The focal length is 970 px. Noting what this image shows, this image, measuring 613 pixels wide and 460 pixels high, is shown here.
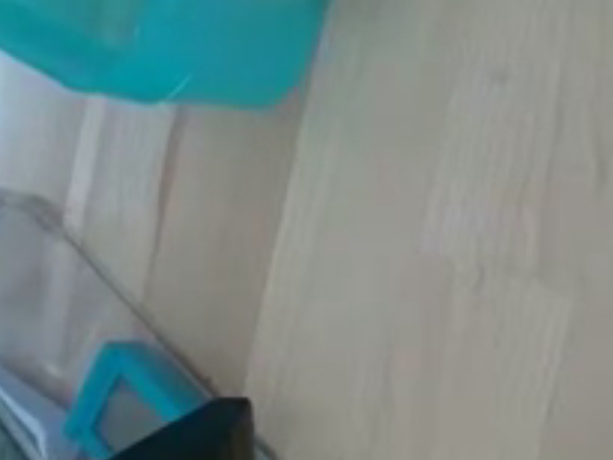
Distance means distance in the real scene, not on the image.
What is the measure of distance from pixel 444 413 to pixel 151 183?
12.9cm

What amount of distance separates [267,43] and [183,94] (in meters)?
0.030

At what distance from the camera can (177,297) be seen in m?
0.308

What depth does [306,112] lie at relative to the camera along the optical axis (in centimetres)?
28.4

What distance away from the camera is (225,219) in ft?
0.981

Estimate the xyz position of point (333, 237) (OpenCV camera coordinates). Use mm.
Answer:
(8, 2, 274)

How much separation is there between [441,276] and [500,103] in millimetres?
47

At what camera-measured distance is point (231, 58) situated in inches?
10.24

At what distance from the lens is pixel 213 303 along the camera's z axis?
11.78 inches

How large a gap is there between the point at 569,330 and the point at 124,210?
0.527ft

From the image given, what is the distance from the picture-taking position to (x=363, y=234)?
268 mm

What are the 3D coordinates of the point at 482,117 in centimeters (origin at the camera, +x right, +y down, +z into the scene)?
(4.6, -2.9, 24.9)

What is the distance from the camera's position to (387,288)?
0.261m

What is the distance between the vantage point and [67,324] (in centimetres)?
33.6

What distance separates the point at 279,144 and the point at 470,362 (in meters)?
0.089

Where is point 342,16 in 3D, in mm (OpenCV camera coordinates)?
(11, -61, 279)

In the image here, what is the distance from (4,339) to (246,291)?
0.372 ft

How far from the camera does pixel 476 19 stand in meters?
0.252
